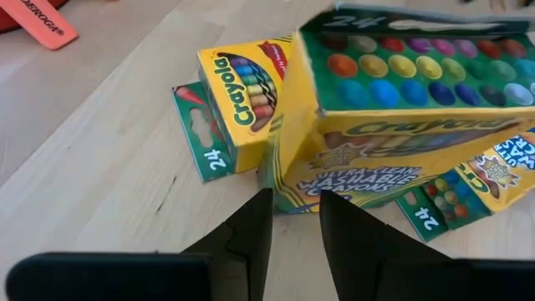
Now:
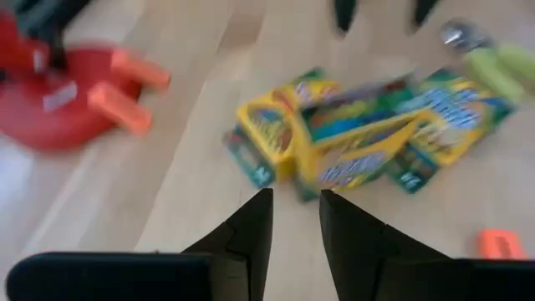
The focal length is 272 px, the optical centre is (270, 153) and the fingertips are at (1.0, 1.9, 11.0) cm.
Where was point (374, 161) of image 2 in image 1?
[397, 181]
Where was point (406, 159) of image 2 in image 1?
[437, 187]
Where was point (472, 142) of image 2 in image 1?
[530, 188]
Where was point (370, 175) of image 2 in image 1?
[378, 199]
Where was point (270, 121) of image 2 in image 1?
[246, 82]
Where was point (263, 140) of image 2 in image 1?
[229, 107]
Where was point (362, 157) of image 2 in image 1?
[383, 170]
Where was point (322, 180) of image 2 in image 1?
[305, 191]
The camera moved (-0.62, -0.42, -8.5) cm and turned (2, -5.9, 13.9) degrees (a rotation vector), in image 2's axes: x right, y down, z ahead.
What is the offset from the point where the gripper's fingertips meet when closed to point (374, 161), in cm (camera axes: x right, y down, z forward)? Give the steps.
Same point in image 1: (397, 181)
Lens distortion: small
With the camera's turn undone = (397, 181) rotated by (-2, 5.9, -13.9) degrees = (438, 156)
Disparity in x = 438 - 374 = 64 px
Pixels from centre = 438 - 270 = 168 px
Depth = (focal length * move right - pixels from centre * move ahead) / disparity = (272 * (-0.62) - 168 * (-8.5)) / 64 = (-168.64 - (-1428)) / 64 = 1259.36 / 64 = 19.7 cm
Right of the camera = (x - centre x) * depth / focal length = (374 - 270) * 19.7 / 272 = 7.5 cm
Down from the camera = (y - centre y) * depth / focal length = (161 - 153) * 19.7 / 272 = 0.6 cm
Offset = (right, down, depth) - fingertips = (7.5, 0.6, 19.7) - (1.0, 1.9, 11.0) = (6.5, -1.3, 8.7) cm
Would the fingertips close on that exact spot? no
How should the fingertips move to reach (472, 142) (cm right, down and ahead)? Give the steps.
Same point in image 1: (530, 188)
Lens distortion: small
With the camera's turn undone = (530, 188) rotated by (-2, 5.9, -13.9) degrees = (592, 127)
Disparity in x = 592 - 472 = 120 px
Pixels from centre = 592 - 270 = 322 px
Depth = (focal length * move right - pixels from centre * move ahead) / disparity = (272 * (-0.62) - 322 * (-8.5)) / 120 = (-168.64 - (-2737)) / 120 = 2568.36 / 120 = 21.4 cm
Right of the camera ≈ 16.2 cm
Down from the camera ≈ -0.9 cm
Offset = (right, down, depth) - fingertips = (16.2, -0.9, 21.4) - (1.0, 1.9, 11.0) = (15.2, -2.8, 10.4) cm
Would the fingertips close on that exact spot? no
